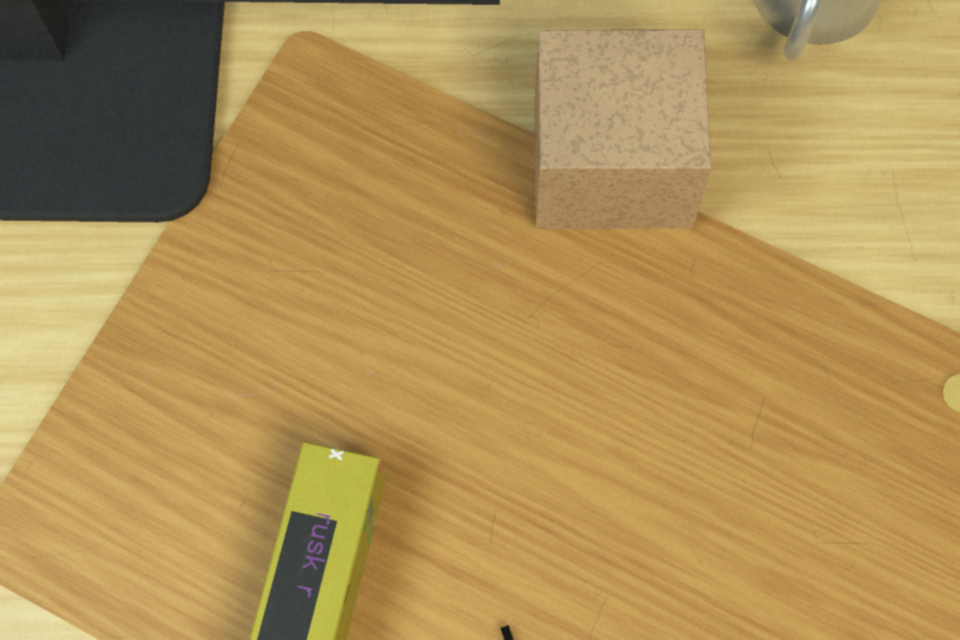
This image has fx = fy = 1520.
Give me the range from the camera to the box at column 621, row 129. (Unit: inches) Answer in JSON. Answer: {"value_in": 28.9}
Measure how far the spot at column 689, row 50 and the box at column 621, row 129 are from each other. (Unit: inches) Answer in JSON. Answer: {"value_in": 2.2}
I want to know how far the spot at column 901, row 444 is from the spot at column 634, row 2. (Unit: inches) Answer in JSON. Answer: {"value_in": 11.1}
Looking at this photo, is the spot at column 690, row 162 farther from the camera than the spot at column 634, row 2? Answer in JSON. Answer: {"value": false}
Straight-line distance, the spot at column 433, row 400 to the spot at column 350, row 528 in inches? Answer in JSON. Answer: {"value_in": 3.7}
